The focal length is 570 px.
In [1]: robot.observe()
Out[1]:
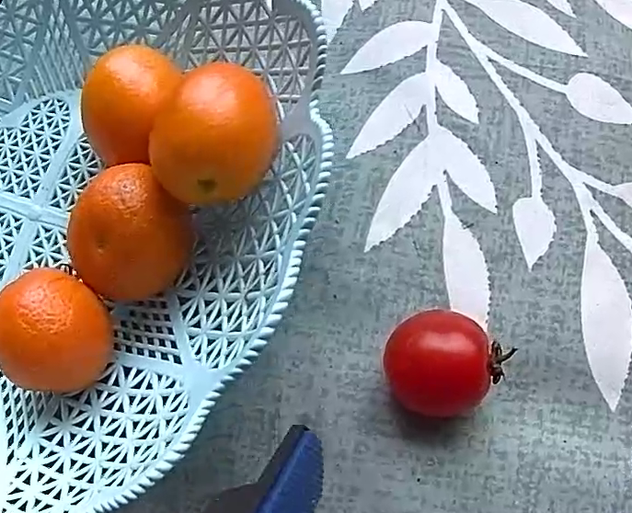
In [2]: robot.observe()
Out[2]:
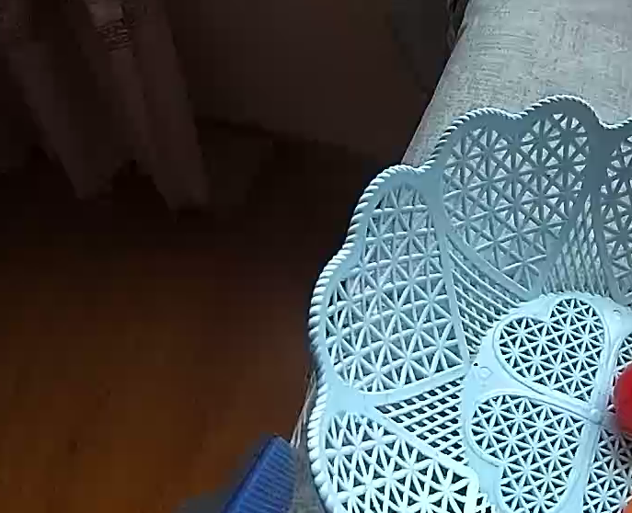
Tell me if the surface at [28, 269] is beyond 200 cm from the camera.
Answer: no
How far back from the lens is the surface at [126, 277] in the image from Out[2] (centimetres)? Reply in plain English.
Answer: The surface at [126, 277] in the image from Out[2] appears at a camera distance of 110 cm.
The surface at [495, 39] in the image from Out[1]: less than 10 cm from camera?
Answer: no
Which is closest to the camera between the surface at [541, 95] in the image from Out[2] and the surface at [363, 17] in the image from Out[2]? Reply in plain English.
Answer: Of the surface at [541, 95] in the image from Out[2] and the surface at [363, 17] in the image from Out[2], the lower depth value goes to the surface at [541, 95] in the image from Out[2].
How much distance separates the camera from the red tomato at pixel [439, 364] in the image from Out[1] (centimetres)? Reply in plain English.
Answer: The red tomato at pixel [439, 364] in the image from Out[1] is at a depth of 14 cm.
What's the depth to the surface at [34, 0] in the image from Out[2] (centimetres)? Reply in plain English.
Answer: Relative to the camera, the surface at [34, 0] in the image from Out[2] sits at a depth of 78 cm.
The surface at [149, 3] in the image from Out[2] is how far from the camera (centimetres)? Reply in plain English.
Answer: Relative to the camera, the surface at [149, 3] in the image from Out[2] sits at a depth of 77 cm.
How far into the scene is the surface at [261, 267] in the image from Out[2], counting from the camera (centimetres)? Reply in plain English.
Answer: The distance from the camera to the surface at [261, 267] in the image from Out[2] is 105 cm.
